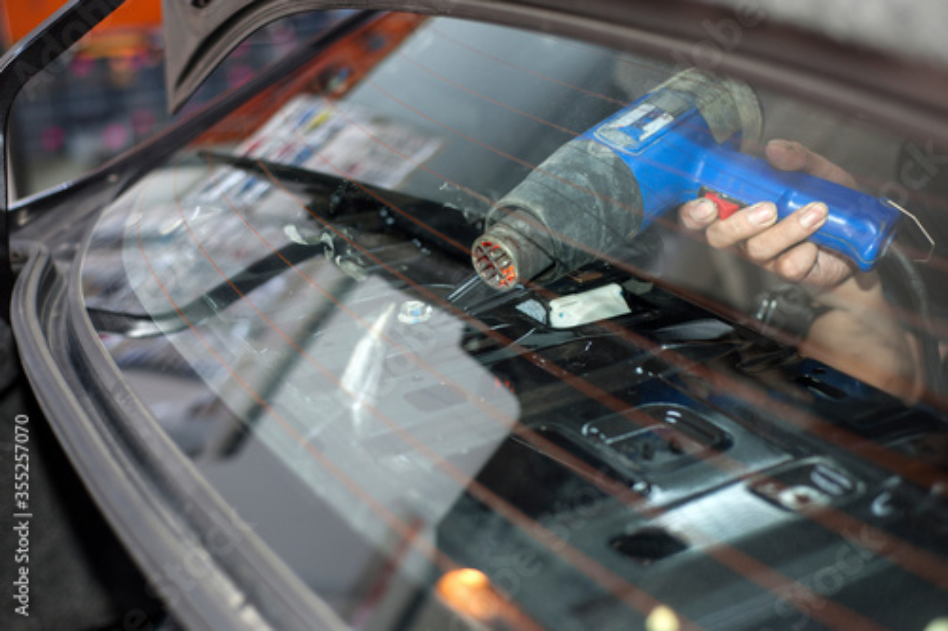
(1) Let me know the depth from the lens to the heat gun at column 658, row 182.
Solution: 0.740 meters
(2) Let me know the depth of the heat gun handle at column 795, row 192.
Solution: 0.754 meters
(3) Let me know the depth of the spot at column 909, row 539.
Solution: 0.638 meters
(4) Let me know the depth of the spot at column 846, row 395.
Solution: 0.718 meters
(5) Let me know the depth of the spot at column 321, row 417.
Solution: 0.680 meters
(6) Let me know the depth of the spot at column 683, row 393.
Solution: 0.710 meters
